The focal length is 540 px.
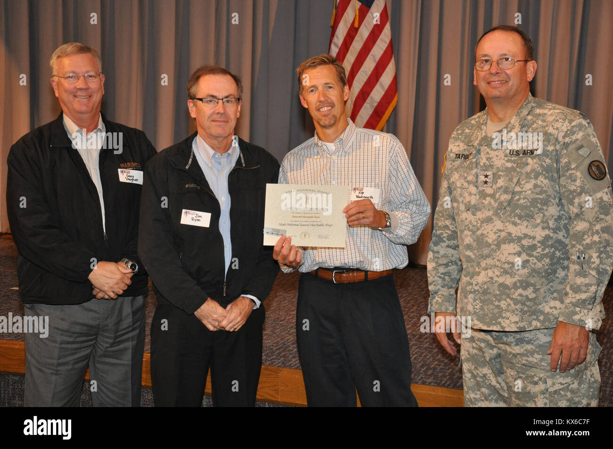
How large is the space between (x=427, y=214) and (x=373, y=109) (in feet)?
12.8

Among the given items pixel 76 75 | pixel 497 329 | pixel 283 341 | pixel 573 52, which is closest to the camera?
pixel 497 329

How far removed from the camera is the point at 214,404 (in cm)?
247

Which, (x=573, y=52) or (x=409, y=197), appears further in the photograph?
(x=573, y=52)

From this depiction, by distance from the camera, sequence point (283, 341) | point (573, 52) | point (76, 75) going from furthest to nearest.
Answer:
1. point (573, 52)
2. point (283, 341)
3. point (76, 75)

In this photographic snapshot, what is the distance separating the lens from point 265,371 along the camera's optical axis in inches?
131

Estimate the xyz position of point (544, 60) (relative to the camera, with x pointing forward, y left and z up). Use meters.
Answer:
(6.09, -2.71, 1.86)

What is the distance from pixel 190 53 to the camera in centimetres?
746

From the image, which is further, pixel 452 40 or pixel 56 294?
pixel 452 40

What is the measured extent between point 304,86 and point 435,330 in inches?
51.3

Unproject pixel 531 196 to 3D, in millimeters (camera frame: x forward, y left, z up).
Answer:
(2084, -875, 108)

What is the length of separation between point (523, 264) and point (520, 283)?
8cm

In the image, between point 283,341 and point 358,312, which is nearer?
point 358,312

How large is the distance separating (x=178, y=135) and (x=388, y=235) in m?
5.94

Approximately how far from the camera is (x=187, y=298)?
2297 mm

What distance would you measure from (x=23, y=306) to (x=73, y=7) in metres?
5.27

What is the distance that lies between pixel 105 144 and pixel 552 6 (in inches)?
216

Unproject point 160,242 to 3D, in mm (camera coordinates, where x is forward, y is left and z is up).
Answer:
(2355, 643, -81)

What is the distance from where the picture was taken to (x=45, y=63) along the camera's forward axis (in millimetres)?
8109

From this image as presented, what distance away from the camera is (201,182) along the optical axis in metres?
2.41

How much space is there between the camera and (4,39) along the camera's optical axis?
319 inches

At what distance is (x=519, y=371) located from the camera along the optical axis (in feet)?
6.86

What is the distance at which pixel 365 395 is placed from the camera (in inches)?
97.0
